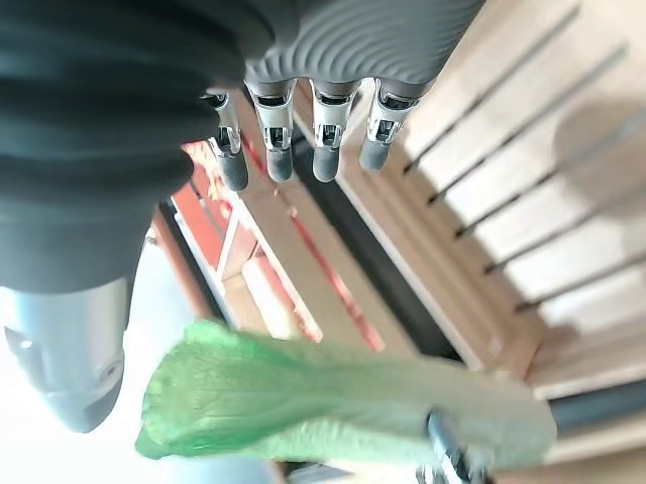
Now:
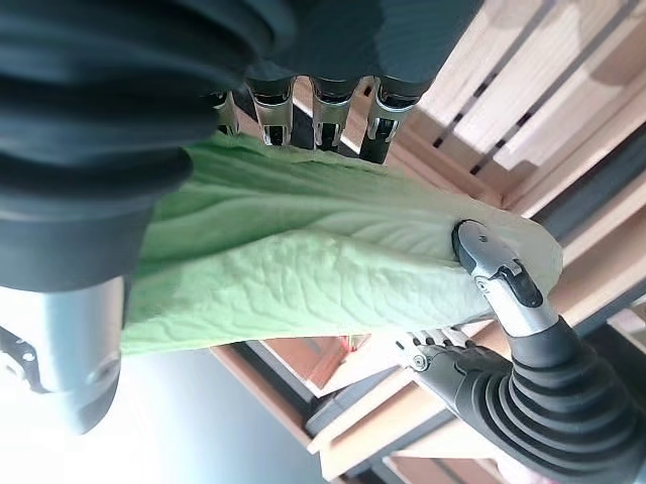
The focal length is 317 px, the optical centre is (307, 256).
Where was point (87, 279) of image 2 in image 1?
on the gripper
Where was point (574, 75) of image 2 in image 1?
[643, 267]
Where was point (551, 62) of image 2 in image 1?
[623, 246]
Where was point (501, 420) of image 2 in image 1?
out of view
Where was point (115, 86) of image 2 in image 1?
on the gripper
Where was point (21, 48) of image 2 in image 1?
on the gripper
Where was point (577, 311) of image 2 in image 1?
out of view
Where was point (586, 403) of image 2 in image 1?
out of view
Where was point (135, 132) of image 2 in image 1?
on the gripper
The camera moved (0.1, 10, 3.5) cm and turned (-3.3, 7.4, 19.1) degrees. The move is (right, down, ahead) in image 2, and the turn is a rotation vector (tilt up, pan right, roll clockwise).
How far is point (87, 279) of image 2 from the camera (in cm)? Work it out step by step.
Same point in image 1: it moves with the camera, so can't triangulate
Estimated depth ≈ 6.1 cm
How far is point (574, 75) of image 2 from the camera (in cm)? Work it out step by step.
Same point in image 1: (643, 267)
Lens distortion: small
Corrected for the turn = (643, 267) rotated by (3.3, -7.4, -19.1) degrees = (553, 156)
Parallax in y = 156 − 75 = 81 px
Pixels from centre = 156 − 256 = -100 px
Depth = (focal length × move down − pixels from centre × move ahead) / parallax = (317 × 10 − (-100) × 3.5) / 81 = (3170 − (-350)) / 81 = 3520 / 81 = 43.5 cm
